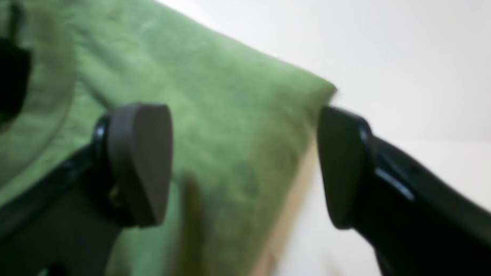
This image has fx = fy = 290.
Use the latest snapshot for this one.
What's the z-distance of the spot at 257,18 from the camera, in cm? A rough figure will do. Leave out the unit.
23
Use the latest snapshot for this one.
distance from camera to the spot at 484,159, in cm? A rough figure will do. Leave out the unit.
21
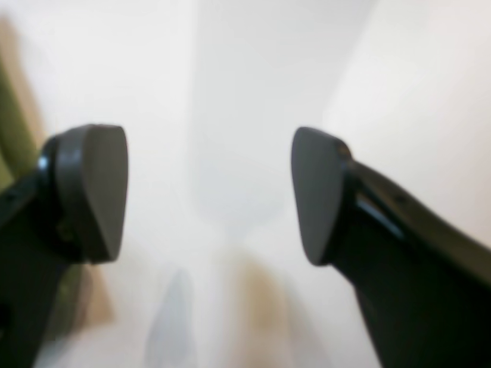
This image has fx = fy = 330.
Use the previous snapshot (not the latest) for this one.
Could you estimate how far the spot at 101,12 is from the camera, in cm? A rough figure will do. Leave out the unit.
23
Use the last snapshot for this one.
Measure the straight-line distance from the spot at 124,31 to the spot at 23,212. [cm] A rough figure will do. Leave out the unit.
17
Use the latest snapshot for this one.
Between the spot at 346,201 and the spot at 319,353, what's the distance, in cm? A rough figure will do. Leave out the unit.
15
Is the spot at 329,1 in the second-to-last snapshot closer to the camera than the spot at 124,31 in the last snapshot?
no
